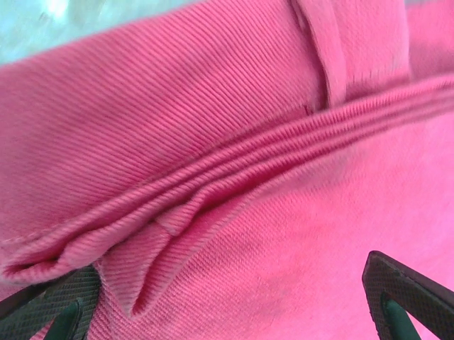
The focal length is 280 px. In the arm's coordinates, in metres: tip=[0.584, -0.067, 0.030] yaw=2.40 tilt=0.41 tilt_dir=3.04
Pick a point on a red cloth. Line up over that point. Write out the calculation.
Red cloth: pixel (223, 152)
Spot straight below the gripper: (220, 251)
Error right in the image ≈ 0.002 m
Error up in the image ≈ 0.038 m
Image right, in the arm's axes = (cos(yaw), sin(yaw)) = (cos(2.40), sin(2.40)) = (-0.737, 0.675)
Image up, in the arm's axes = (-sin(yaw), cos(yaw)) = (-0.675, -0.737)
Move = error right * image right + error up * image up = 0.002 * (-0.737, 0.675) + 0.038 * (-0.675, -0.737) = (-0.027, -0.027) m
New position = tip + move = (0.584, -0.067) + (-0.027, -0.027) = (0.557, -0.094) m
Distance to move = sqrt((-0.027)^2 + (-0.027)^2) = 0.038 m
Already lined up (within 0.02 m)? 0.038 >= 0.02, so no
